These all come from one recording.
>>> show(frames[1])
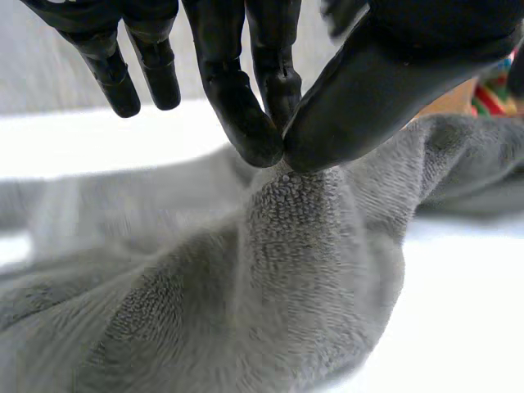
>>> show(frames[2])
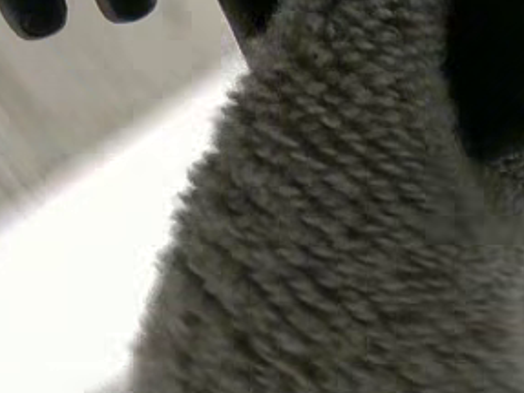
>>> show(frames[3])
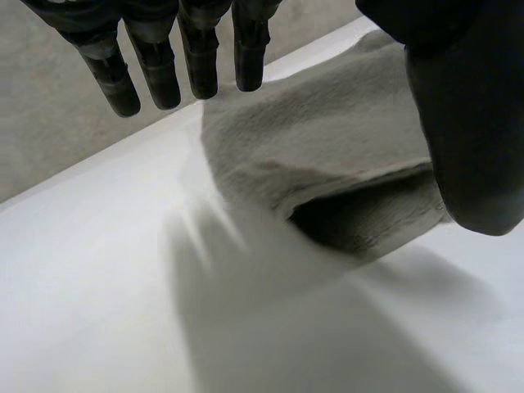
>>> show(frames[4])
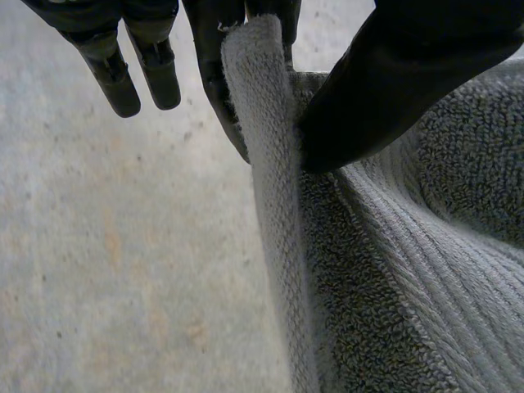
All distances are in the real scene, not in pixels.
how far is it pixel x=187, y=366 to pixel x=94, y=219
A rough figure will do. 30 cm
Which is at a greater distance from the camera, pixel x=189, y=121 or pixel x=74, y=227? pixel x=189, y=121
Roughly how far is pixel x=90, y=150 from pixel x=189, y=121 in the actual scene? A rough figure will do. 20 cm
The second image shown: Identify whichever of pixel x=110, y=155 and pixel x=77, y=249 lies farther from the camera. pixel x=110, y=155
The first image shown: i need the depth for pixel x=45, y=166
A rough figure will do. 39 cm
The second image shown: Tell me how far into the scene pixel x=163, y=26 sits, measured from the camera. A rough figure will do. 69 cm
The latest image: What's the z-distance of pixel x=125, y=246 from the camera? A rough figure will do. 55 cm
